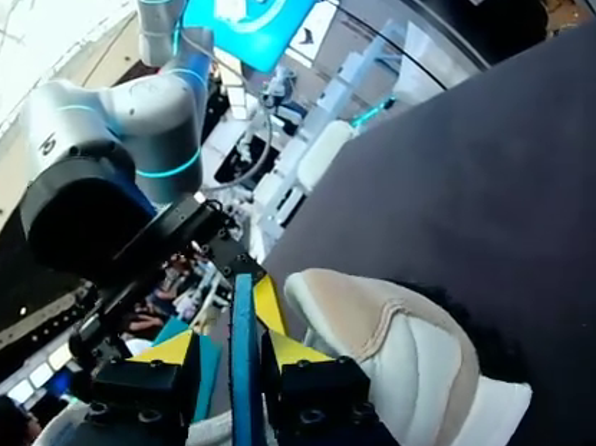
Q1. What distance separates pixel (49,333) from the camera, in centimetres? Roughly is fine.
A1. 507 centimetres

Q2. Work out how far pixel (354,248) is from the camera's viewpoint. I need it in centimetres. Roughly is fine.
A2. 41 centimetres

Q3. Quick check: how far is pixel (404,253) from pixel (431,359), in centimetres? Roughly is fine.
A3. 21 centimetres

Q4. Is pixel (431,359) more remote from the camera than pixel (306,135)?
A4. nope

Q5. If you stretched a string from pixel (415,39) straight to pixel (354,248), how long would it be, in centimetres? Roughly is fine.
A5. 187 centimetres

Q6. Pixel (282,168) is how far from the camera, in centimetres? Roughly is fine.
A6. 206 centimetres

Q7. Estimate the distance between the camera and pixel (415,39). I need it in centimetres. Roughly is fine.
A7. 162 centimetres

Q8. distance from camera to pixel (404,253), in centimetres? Roughly is fine.
A8. 29 centimetres

